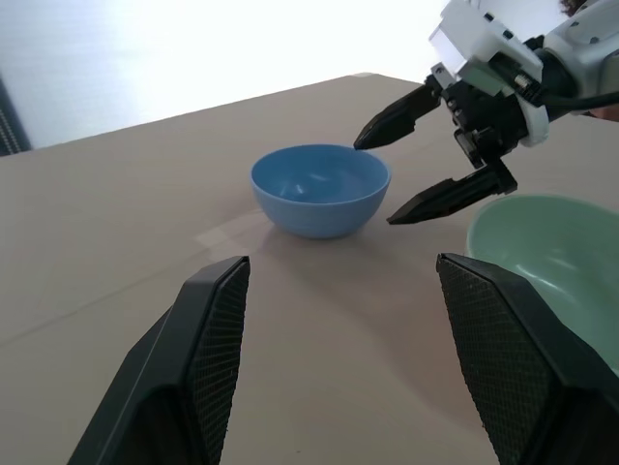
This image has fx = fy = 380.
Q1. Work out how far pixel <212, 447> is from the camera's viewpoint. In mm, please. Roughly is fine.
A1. Approximately 68 millimeters

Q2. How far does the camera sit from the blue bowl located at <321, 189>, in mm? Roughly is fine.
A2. Approximately 403 millimeters

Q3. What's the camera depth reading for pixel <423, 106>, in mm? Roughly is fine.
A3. Approximately 300 millimeters

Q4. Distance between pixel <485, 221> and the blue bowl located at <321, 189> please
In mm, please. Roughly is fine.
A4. Approximately 172 millimeters

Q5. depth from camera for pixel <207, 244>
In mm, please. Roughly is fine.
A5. Approximately 349 millimeters

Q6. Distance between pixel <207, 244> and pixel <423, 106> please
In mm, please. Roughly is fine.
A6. Approximately 219 millimeters

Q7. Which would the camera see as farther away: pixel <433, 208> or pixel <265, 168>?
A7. Pixel <265, 168>

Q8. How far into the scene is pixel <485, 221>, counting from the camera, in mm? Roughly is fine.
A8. Approximately 284 millimeters

